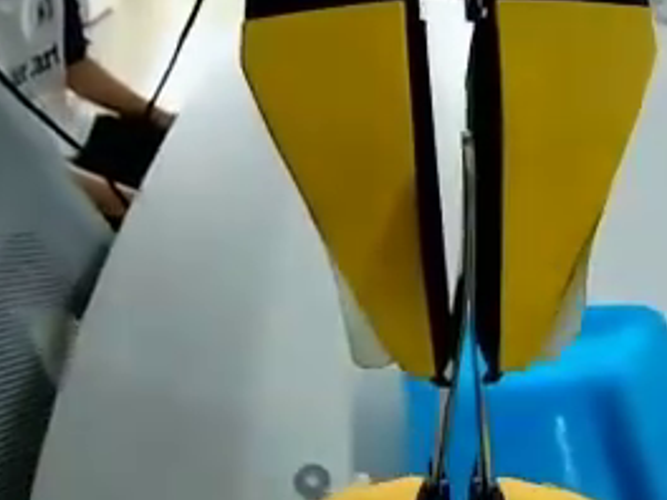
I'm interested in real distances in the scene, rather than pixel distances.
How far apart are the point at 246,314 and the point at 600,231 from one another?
237mm

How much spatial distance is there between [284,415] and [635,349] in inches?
6.75

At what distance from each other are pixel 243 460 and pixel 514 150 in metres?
0.214

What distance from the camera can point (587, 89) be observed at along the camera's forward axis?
55mm

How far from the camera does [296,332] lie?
0.284 m

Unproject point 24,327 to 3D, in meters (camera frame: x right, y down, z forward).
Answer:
(-0.187, 0.044, 0.277)

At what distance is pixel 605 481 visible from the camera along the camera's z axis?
20.4 cm

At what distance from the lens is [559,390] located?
0.786ft

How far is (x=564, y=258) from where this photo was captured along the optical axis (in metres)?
0.059

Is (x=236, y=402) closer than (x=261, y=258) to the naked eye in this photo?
Yes

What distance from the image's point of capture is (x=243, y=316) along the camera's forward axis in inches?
11.60

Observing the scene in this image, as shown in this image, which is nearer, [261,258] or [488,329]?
[488,329]

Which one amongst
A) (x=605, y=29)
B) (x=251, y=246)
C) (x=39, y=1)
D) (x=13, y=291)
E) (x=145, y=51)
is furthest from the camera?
(x=145, y=51)

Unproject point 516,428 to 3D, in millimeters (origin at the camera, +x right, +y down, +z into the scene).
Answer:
(82, 84, 229)

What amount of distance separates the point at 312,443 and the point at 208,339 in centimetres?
8.4

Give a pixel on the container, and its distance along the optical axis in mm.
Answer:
(663, 455), 190 mm

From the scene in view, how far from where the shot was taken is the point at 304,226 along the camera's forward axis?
34.7 centimetres

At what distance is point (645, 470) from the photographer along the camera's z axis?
198mm
